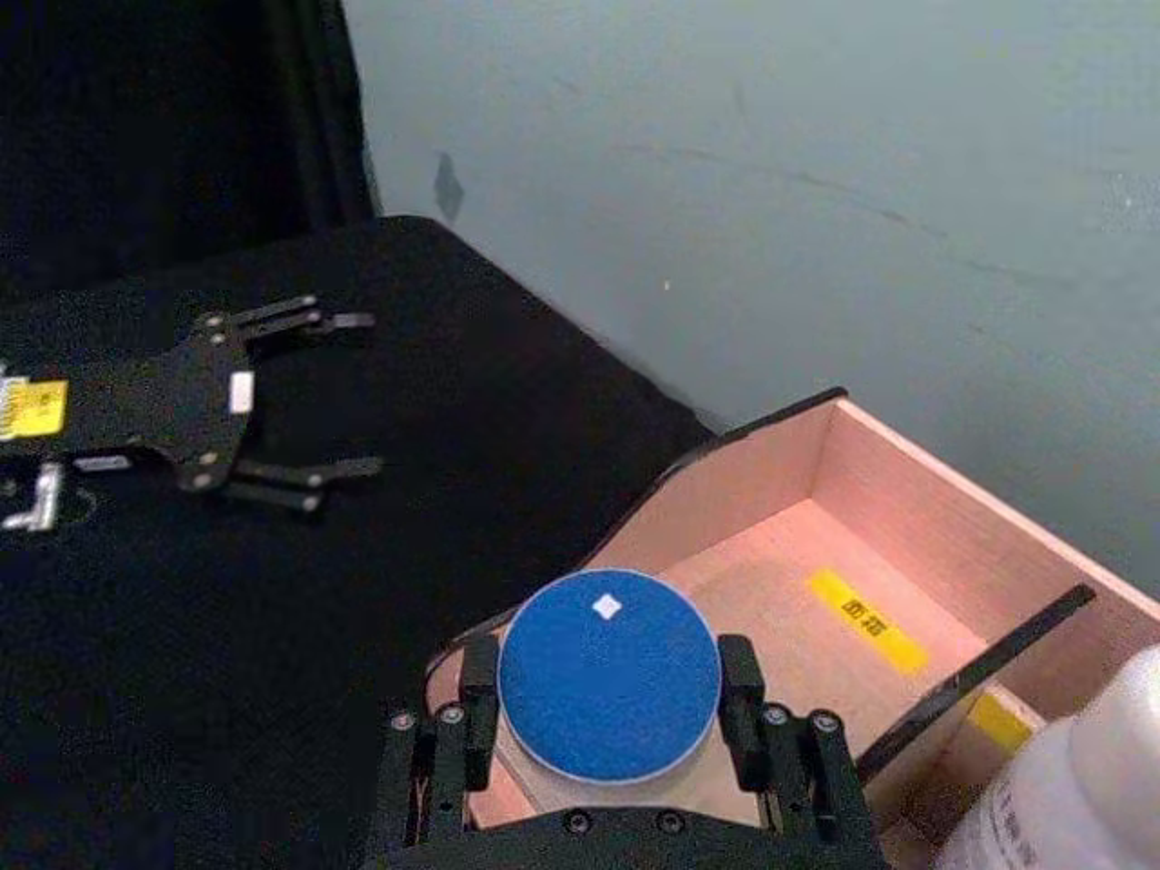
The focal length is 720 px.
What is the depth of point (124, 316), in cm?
62.8
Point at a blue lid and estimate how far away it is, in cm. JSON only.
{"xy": [609, 666], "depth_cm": 15.1}
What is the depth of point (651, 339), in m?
0.53
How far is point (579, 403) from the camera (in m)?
0.52
